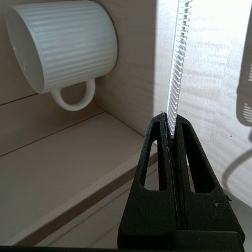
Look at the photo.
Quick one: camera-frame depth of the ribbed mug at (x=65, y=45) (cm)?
24.2 centimetres, roughly.
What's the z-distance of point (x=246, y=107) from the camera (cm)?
Close to 17.7 centimetres.
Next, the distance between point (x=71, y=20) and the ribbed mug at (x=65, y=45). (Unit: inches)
~1.2 inches
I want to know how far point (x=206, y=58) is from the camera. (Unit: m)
Looks like 0.189 metres.
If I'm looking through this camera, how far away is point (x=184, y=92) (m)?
It's roughly 0.223 metres from the lens.
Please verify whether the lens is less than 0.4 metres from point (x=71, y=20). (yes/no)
yes
